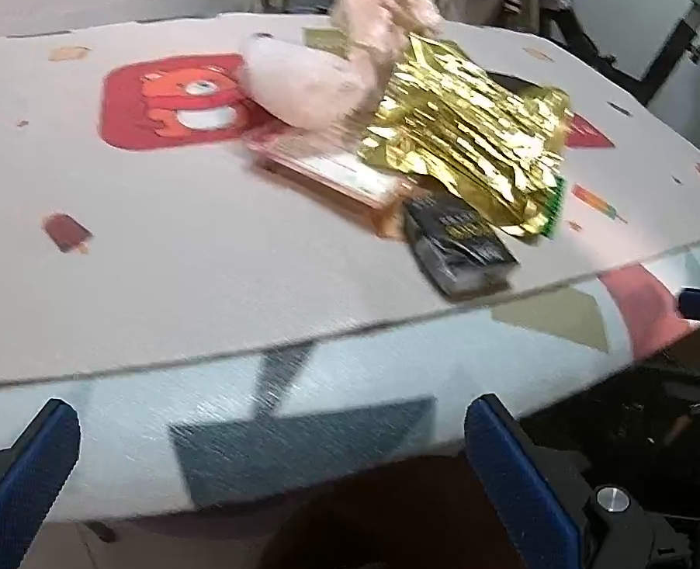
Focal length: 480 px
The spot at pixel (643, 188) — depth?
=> About 400 millimetres.
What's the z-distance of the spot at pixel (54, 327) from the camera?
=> Roughly 198 millimetres.
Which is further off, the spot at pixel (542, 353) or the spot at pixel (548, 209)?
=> I think the spot at pixel (548, 209).
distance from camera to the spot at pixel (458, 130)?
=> About 294 millimetres.
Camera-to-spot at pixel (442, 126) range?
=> Roughly 295 millimetres from the viewpoint.
